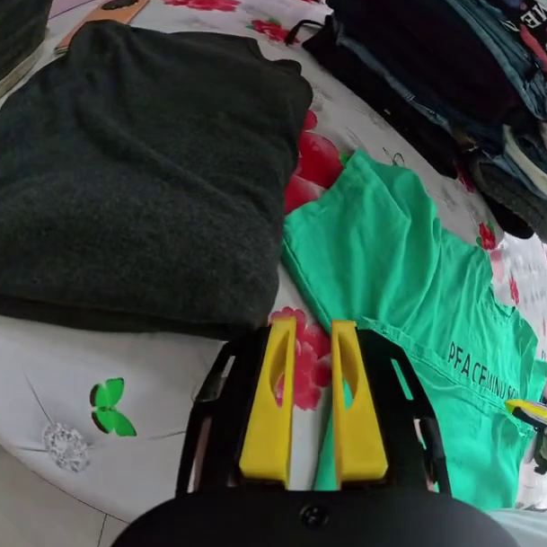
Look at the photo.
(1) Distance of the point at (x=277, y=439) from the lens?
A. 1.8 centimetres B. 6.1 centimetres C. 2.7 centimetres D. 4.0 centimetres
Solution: B. 6.1 centimetres
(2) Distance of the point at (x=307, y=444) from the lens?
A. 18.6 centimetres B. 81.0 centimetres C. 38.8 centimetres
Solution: A. 18.6 centimetres
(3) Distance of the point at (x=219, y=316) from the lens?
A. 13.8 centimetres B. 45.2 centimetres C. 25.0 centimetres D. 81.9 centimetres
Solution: A. 13.8 centimetres
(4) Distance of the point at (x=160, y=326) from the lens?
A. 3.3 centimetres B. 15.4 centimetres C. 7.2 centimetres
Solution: B. 15.4 centimetres
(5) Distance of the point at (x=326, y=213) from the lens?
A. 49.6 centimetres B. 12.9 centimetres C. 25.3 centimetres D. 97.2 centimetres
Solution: C. 25.3 centimetres
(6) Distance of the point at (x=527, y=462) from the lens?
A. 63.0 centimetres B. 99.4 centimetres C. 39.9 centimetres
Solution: C. 39.9 centimetres
